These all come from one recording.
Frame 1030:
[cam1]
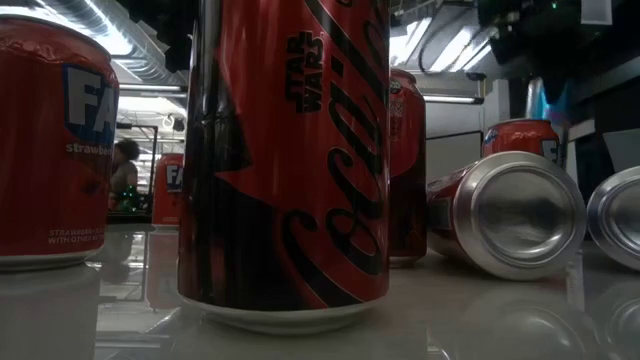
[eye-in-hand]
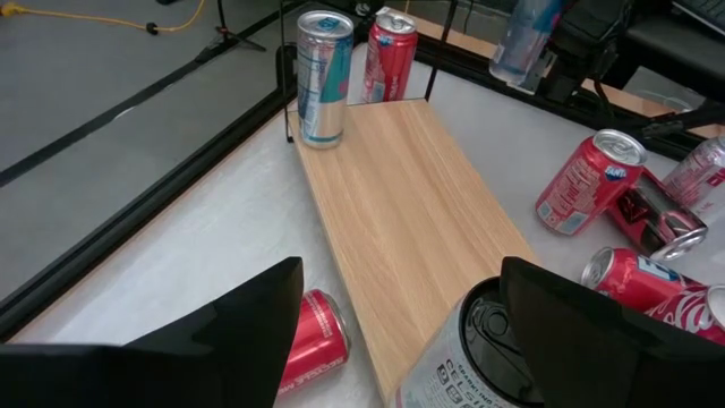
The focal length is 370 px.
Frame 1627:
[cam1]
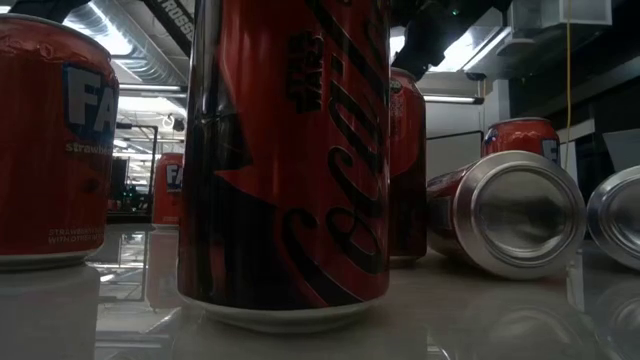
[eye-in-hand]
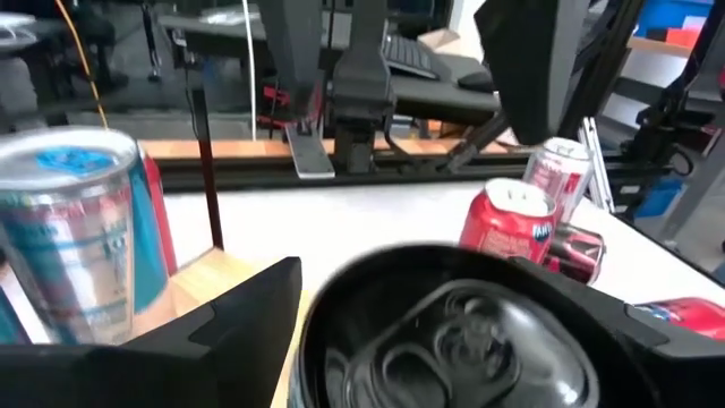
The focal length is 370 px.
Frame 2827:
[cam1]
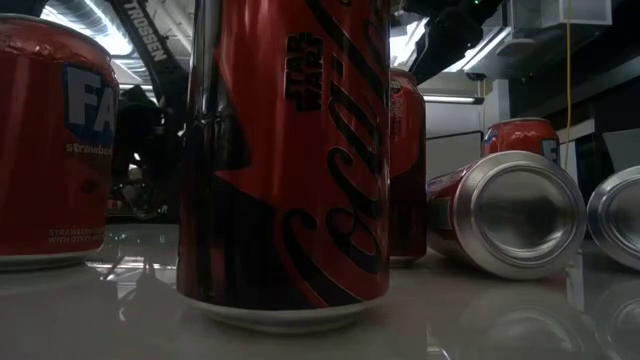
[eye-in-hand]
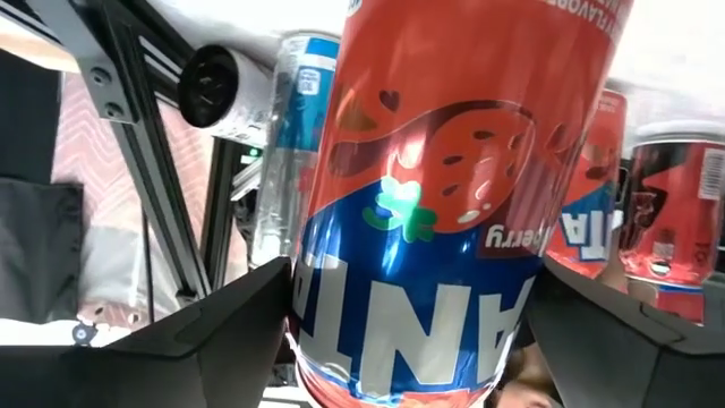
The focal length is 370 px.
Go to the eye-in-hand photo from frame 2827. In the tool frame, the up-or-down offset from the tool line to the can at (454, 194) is 3.3 cm up.
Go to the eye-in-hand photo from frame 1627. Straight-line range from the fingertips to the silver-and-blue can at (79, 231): 11.7 cm.
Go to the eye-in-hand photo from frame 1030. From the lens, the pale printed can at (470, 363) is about 13.7 cm away.
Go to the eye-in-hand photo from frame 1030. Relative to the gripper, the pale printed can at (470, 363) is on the right.
